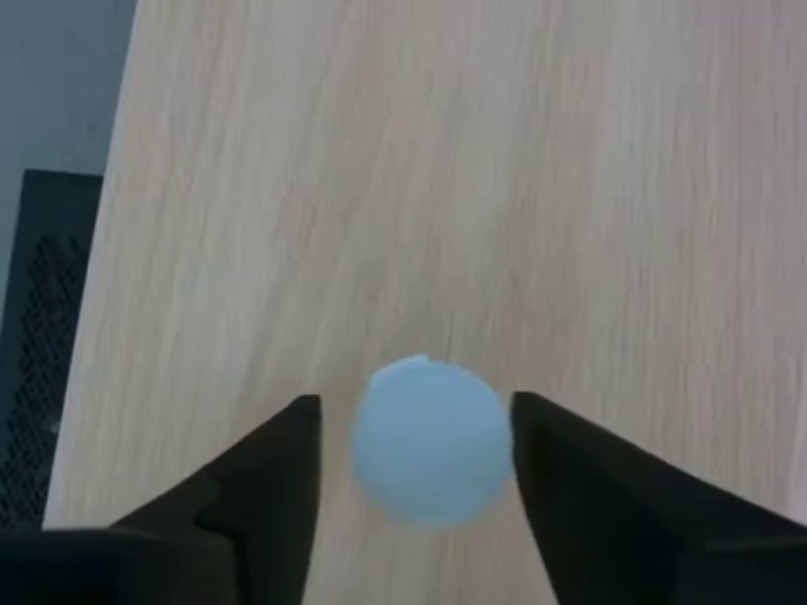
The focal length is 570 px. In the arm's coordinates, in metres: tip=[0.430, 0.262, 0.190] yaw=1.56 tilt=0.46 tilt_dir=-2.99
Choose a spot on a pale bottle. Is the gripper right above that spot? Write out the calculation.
Pale bottle: pixel (432, 441)
Where the gripper would land: (415, 420)
Gap right in the picture: about 0.002 m
Gap up in the picture: about -0.002 m
Picture right, in the arm's axes = (cos(yaw), sin(yaw)) = (cos(1.56), sin(1.56)) = (0.011, 1.000)
Picture up, in the arm's axes = (-sin(yaw), cos(yaw)) = (-1.000, 0.011)
Move = gap right * picture right + gap up * picture up = 0.002 * (0.011, 1.000) + (-0.002) * (-1.000, 0.011) = (0.002, 0.002) m
New position = tip + move = (0.430, 0.262) + (0.002, 0.002) = (0.432, 0.264) m
Distance to move = sqrt(0.002^2 + 0.002^2) = 0.003 m
Lined up (within 0.02 m)? 0.003 < 0.02, so yes
